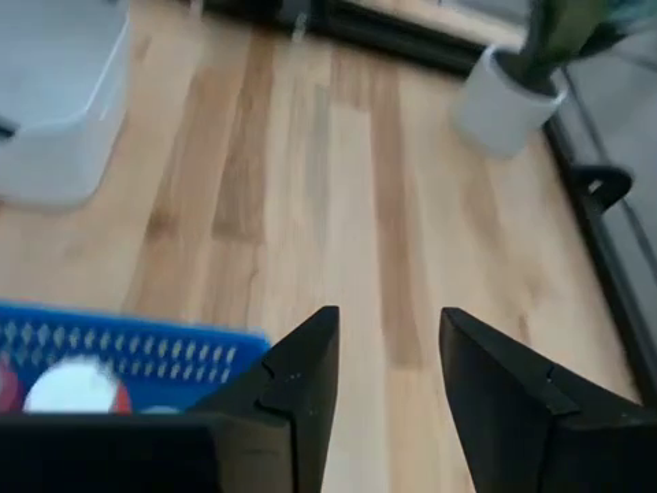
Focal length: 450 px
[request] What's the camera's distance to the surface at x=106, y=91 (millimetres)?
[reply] 289 millimetres.
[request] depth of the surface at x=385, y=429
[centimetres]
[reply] 28.6 centimetres.
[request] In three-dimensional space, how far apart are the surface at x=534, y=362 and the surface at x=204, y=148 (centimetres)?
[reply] 34.7 centimetres.
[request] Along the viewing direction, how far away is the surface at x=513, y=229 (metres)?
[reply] 0.426 metres.
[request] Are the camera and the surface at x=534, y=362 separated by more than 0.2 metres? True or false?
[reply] False.
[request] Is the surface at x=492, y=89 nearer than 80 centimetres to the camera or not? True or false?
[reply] True.
